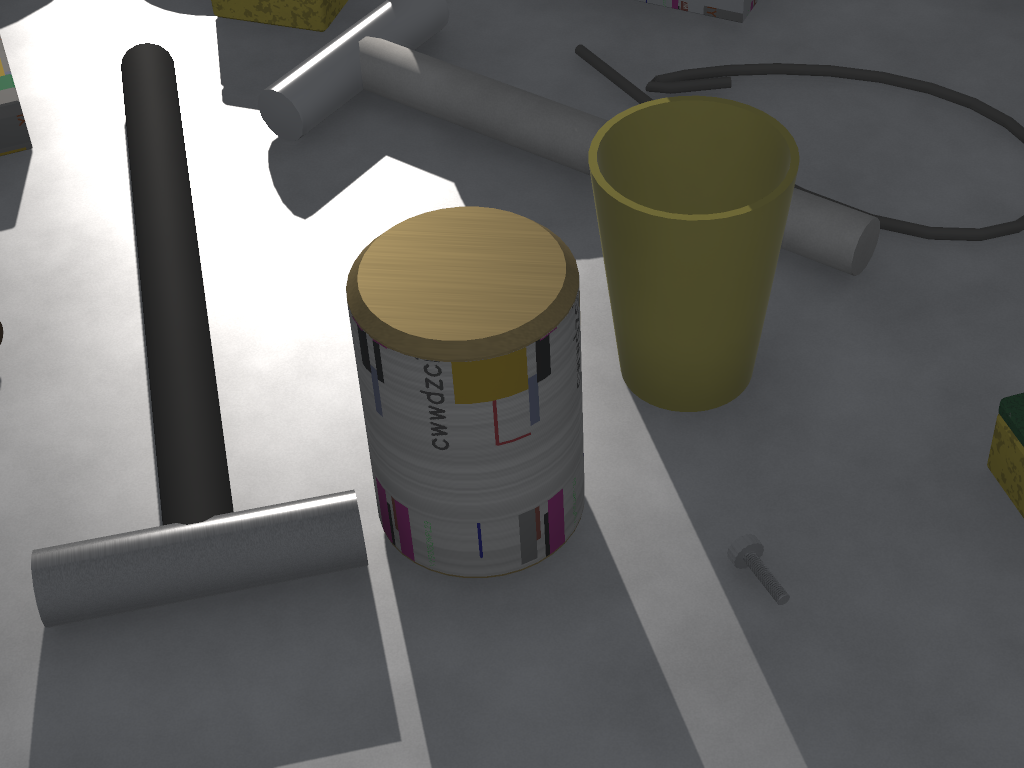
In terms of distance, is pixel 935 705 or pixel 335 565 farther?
pixel 335 565

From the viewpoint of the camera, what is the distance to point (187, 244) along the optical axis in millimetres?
700

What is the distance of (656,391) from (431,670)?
0.14m

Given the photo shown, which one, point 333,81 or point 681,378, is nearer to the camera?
point 681,378

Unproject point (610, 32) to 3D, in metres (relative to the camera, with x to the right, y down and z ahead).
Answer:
(0.048, -0.172, 0.841)

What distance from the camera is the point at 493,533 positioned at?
1.878 feet

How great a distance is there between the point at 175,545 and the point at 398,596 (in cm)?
7.7

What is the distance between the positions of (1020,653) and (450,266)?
224 millimetres

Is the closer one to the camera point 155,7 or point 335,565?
point 335,565

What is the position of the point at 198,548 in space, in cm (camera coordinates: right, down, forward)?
(-10.5, 5.5, 57.5)

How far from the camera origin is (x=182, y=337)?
65.3cm

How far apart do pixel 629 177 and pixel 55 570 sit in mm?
246

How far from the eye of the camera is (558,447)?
0.56 metres

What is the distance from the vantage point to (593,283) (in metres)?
0.70

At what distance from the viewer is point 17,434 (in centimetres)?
65.5

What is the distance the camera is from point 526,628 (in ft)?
1.89

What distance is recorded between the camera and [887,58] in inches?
32.02
